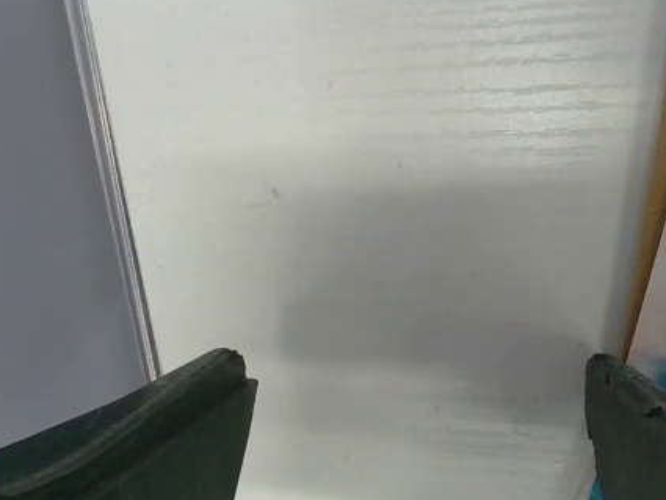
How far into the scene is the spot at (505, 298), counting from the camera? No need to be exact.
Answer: 15 centimetres from the camera.
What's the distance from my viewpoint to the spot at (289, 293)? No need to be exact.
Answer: I'd estimate 17 centimetres.
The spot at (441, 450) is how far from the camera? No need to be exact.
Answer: Depth: 16 centimetres.
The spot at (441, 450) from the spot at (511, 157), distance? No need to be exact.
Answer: ~7 centimetres
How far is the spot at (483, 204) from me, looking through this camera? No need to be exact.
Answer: It's roughly 14 centimetres from the lens.
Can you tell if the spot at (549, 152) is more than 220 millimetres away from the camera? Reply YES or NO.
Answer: NO
